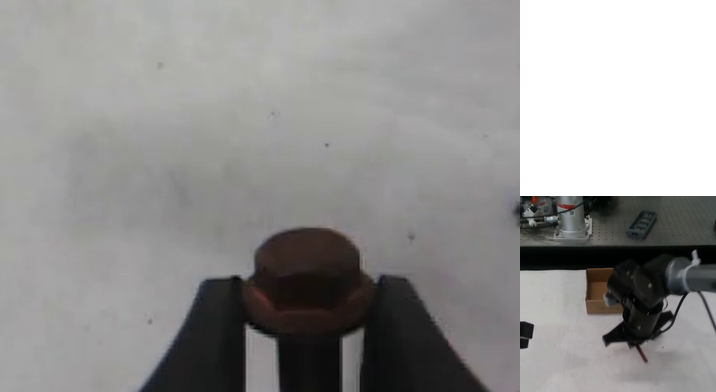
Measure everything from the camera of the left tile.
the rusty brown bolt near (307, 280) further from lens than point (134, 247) No
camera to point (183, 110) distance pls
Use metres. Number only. 0.158
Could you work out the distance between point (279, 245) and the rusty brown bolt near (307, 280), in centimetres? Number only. 0.8
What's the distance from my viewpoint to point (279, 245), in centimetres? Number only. 10.9
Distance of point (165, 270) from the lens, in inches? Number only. 6.6
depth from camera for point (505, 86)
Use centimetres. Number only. 15.6
